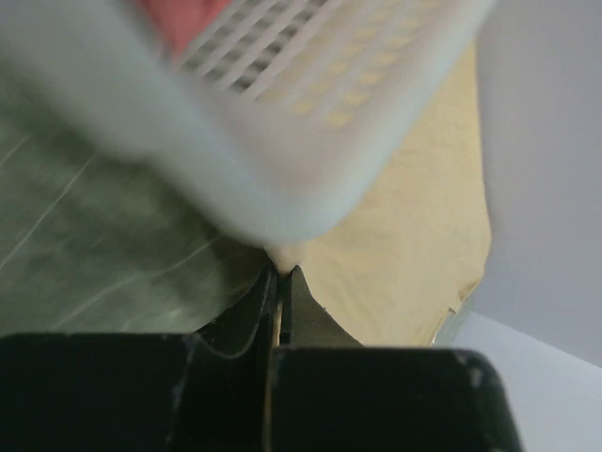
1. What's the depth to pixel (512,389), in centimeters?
About 84.2cm.
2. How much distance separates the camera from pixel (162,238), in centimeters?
Around 19.2cm.
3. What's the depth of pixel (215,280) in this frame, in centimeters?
Close to 23.1cm.
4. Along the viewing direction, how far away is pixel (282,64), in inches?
Roughly 5.5in from the viewpoint.
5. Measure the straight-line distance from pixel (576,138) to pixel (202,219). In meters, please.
Roughly 0.415m.
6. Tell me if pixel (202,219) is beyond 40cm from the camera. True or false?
false
